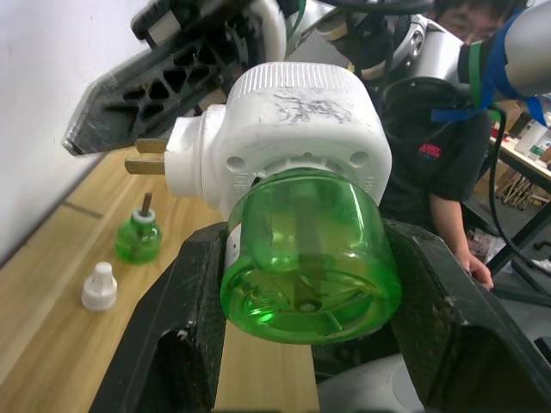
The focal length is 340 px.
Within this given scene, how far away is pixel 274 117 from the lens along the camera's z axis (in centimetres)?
9.0

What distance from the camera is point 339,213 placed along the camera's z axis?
74 mm

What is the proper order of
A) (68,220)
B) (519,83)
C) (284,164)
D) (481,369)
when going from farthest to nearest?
(68,220)
(519,83)
(284,164)
(481,369)

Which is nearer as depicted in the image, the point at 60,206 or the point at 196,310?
the point at 196,310

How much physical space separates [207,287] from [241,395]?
0.778 feet

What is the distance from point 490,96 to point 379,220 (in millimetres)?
255

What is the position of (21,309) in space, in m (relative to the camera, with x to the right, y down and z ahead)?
(-0.192, 0.081, 0.258)

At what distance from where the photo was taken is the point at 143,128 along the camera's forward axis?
0.115m

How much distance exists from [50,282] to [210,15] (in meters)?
0.266

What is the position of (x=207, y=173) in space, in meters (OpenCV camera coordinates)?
(-0.020, -0.009, 0.102)

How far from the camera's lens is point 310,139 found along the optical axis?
3.46 inches

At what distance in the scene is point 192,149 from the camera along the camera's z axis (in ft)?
0.344

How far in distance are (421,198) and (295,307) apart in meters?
0.954

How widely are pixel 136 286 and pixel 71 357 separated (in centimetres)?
7.7

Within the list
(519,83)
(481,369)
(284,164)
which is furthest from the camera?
(519,83)

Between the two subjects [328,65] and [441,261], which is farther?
[328,65]

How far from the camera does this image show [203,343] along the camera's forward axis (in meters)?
0.062

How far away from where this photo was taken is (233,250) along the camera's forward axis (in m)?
0.075

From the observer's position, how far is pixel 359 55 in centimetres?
27.7

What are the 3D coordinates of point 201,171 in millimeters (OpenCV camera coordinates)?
(-21, -10, 103)

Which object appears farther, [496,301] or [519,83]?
[519,83]

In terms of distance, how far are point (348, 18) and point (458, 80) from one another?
0.111 m

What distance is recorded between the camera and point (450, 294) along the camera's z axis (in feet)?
0.200
